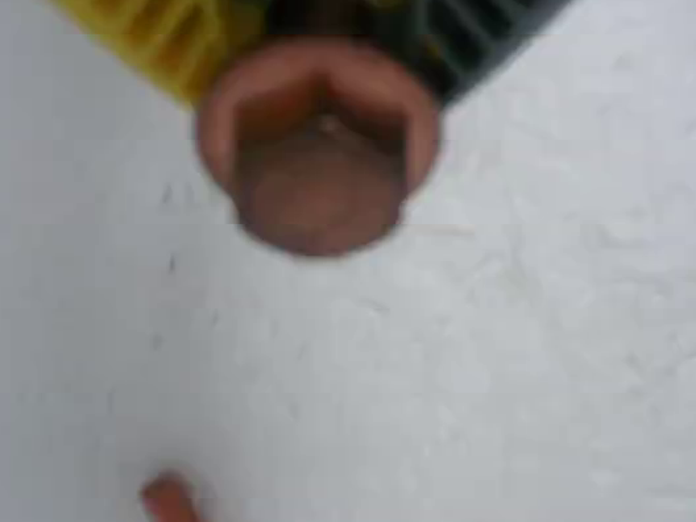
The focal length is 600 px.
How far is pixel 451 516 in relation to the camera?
236 millimetres

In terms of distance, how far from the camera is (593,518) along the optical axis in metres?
0.235

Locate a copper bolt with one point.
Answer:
(317, 146)

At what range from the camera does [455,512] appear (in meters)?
0.236

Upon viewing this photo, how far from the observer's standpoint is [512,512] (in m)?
0.236

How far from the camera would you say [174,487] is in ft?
0.782
